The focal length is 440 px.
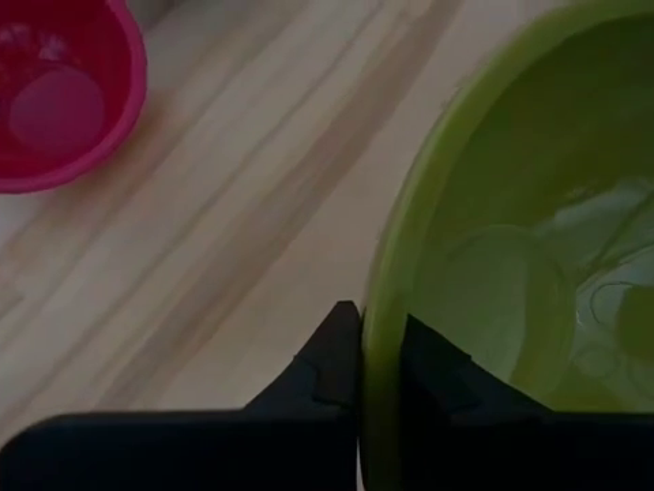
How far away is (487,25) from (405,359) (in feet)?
1.00

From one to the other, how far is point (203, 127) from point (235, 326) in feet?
0.39

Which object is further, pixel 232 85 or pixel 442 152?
pixel 232 85

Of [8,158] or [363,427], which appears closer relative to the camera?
[363,427]

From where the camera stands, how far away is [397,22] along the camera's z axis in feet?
0.97

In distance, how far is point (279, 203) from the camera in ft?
0.88

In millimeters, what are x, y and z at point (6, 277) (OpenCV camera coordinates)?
(-173, 17, 241)

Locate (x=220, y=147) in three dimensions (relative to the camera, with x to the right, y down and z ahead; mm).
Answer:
(-64, -58, 267)

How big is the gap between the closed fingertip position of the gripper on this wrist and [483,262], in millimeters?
39

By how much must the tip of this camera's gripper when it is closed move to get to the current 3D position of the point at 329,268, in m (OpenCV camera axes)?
(-0.012, -0.007, 0.159)

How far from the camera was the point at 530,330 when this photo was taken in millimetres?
134

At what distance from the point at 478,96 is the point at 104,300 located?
23.0 centimetres

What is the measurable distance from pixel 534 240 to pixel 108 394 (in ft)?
0.75

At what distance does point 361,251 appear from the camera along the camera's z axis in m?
0.27

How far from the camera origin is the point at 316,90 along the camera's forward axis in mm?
281

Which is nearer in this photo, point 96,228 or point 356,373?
point 356,373

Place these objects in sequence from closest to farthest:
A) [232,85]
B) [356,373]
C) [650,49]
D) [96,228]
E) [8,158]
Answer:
1. [356,373]
2. [650,49]
3. [8,158]
4. [96,228]
5. [232,85]

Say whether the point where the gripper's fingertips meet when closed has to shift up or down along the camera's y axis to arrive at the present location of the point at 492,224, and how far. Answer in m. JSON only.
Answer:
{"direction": "up", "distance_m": 0.026}

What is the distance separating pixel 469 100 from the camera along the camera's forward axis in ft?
0.28

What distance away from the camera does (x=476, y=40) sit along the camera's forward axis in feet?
1.00

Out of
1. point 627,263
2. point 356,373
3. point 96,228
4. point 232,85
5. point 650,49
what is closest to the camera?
point 356,373

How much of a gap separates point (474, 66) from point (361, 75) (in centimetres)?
8.1

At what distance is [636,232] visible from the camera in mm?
140

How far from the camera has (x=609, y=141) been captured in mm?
130

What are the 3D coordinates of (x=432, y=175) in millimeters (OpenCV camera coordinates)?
(20, -13, 82)

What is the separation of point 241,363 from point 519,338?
0.17 metres

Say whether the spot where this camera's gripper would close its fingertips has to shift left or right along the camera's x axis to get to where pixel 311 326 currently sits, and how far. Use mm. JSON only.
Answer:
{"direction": "left", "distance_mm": 23}
